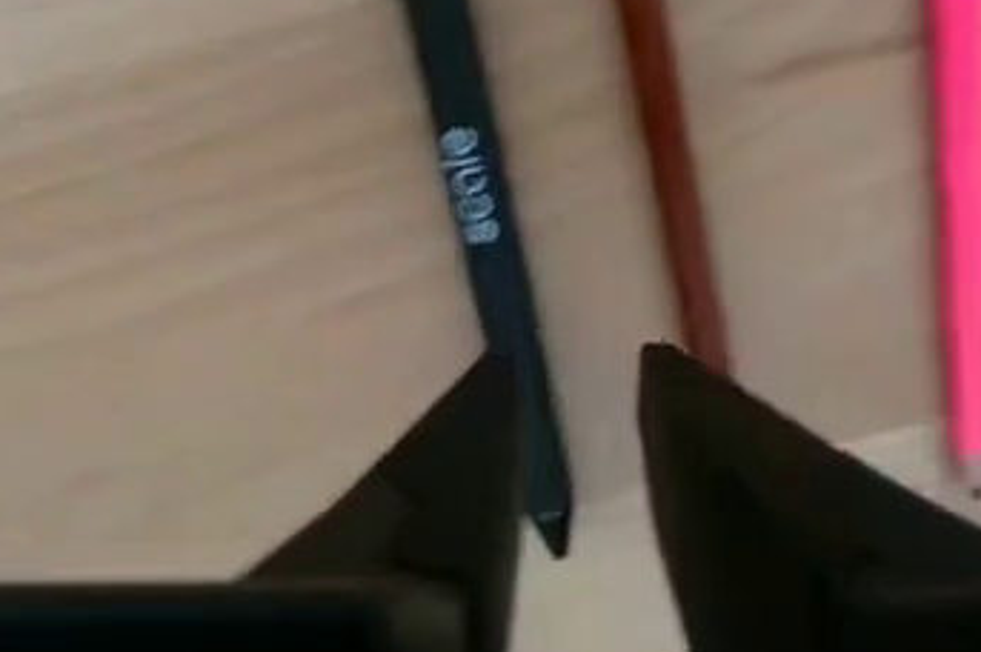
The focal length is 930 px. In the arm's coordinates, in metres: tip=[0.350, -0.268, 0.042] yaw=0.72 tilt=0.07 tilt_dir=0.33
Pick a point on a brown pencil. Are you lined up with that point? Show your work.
Brown pencil: at (690, 278)
Where the gripper would land: (542, 268)
Offset right in the picture ≈ 0.022 m
Offset up in the picture ≈ -0.002 m
Picture right, in the arm's axes = (cos(yaw), sin(yaw)) = (cos(0.72), sin(0.72)) = (0.752, 0.659)
Picture up, in the arm's axes = (-sin(yaw), cos(yaw)) = (-0.659, 0.752)
Move = offset right × picture right + offset up × picture up = 0.022 × (0.752, 0.659) + (-0.002) × (-0.659, 0.752) = (0.018, 0.013) m
Target = tip + move = (0.350, -0.268) + (0.018, 0.013) = (0.368, -0.255) m
Length of the move = √(0.018² + 0.013²) = 0.022 m
Lined up (within 0.02 m)? 0.022 ≥ 0.02, so no
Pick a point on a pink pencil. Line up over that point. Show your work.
Pink pencil: at (965, 307)
Where the gripper would land: (542, 268)
Offset right in the picture ≈ 0.063 m
Offset up in the picture ≈ -0.006 m
Picture right, in the arm's axes = (cos(yaw), sin(yaw)) = (cos(0.72), sin(0.72)) = (0.752, 0.659)
Picture up, in the arm's axes = (-sin(yaw), cos(yaw)) = (-0.659, 0.752)
Move = offset right × picture right + offset up × picture up = 0.063 × (0.752, 0.659) + (-0.006) × (-0.659, 0.752) = (0.051, 0.037) m
Target = tip + move = (0.350, -0.268) + (0.051, 0.037) = (0.401, -0.231) m
Length of the move = √(0.051² + 0.037²) = 0.063 m
Already lined up (within 0.02 m)? 0.063 ≥ 0.02, so no
